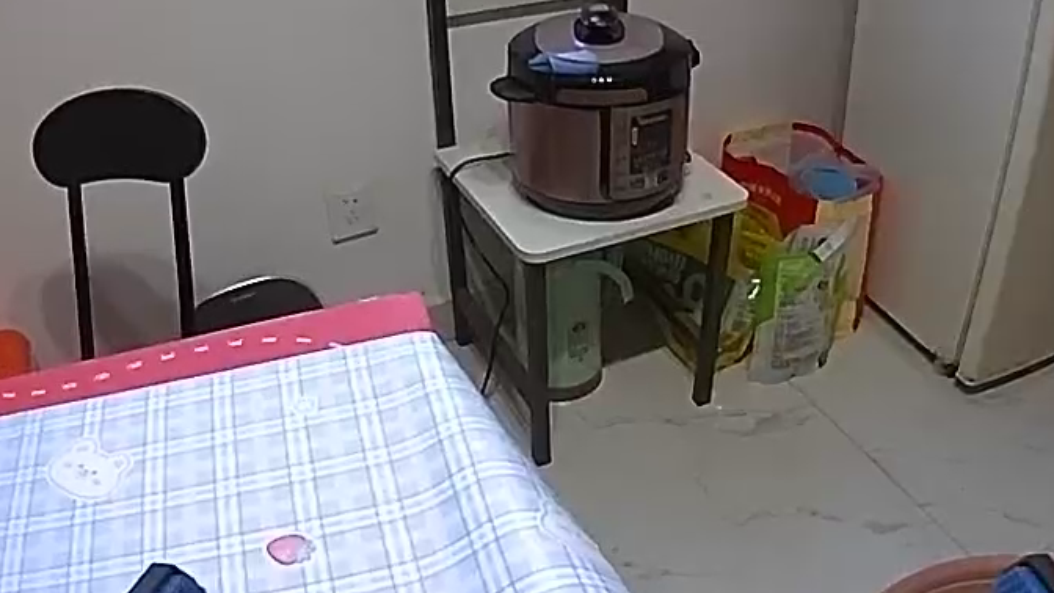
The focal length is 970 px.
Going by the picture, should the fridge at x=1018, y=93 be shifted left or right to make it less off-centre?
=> left
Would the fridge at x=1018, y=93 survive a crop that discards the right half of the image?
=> no
